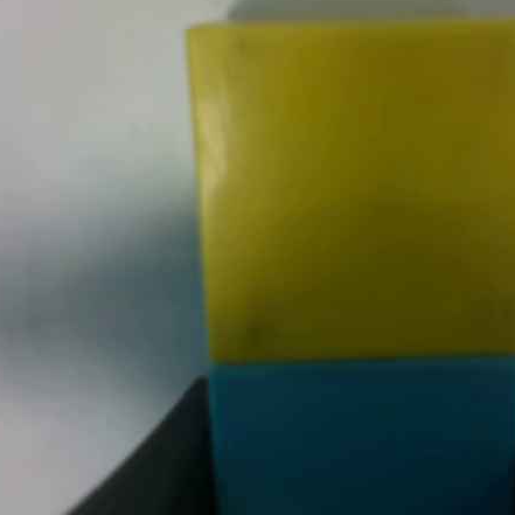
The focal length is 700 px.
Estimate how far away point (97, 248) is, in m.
0.12
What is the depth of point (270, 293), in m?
0.09
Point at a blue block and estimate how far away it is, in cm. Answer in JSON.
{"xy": [368, 433], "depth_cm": 9.6}
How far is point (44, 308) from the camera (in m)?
0.12
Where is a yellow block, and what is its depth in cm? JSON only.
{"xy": [368, 188], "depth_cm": 8.7}
